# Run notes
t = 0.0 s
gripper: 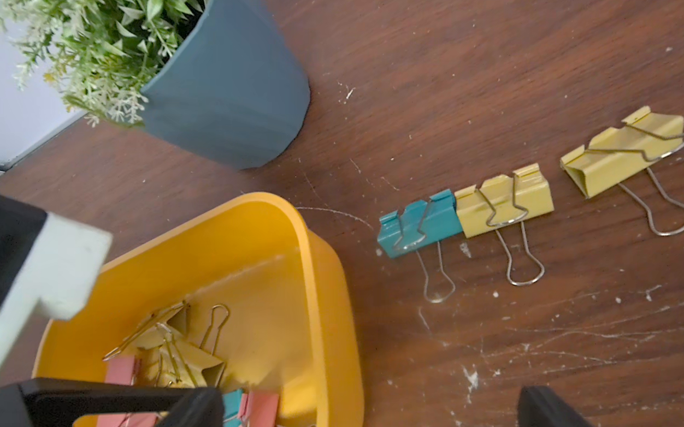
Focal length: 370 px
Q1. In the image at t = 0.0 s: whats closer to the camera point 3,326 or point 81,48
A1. Point 3,326.

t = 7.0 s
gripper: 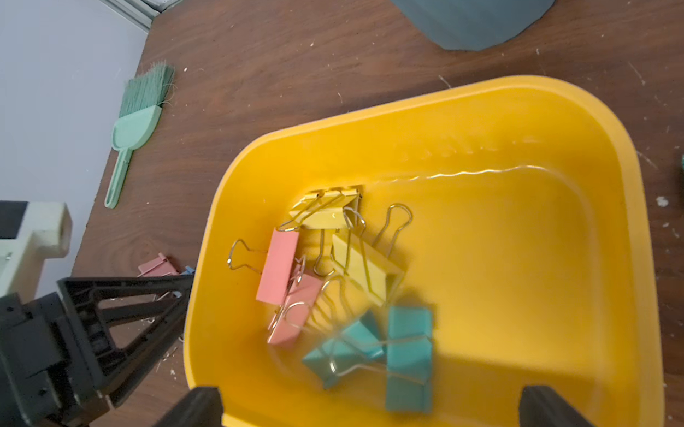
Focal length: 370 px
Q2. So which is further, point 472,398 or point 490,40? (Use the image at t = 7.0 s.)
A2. Point 490,40.

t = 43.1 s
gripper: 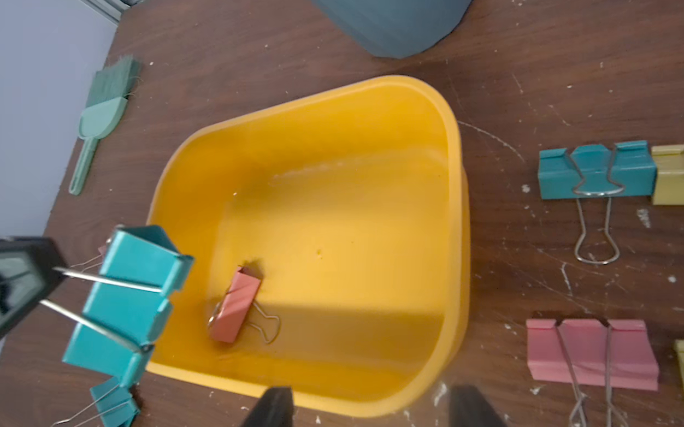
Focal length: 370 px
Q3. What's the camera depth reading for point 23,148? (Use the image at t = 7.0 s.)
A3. About 525 millimetres.

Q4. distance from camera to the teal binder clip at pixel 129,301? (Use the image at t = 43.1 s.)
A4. About 138 millimetres.

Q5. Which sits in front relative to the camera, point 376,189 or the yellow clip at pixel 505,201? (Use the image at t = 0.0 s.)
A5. The yellow clip at pixel 505,201.

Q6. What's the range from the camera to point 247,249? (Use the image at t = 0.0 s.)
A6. About 279 millimetres.

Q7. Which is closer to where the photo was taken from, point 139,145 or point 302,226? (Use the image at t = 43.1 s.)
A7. Point 302,226.

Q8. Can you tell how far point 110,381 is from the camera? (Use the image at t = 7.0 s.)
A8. About 220 millimetres.

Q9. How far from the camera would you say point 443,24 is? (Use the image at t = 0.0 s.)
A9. About 290 millimetres.

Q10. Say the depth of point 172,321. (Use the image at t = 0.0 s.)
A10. About 313 millimetres.

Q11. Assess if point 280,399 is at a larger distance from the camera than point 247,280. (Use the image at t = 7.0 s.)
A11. No.

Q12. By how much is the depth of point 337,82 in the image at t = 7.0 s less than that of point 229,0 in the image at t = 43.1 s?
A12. 153 millimetres.

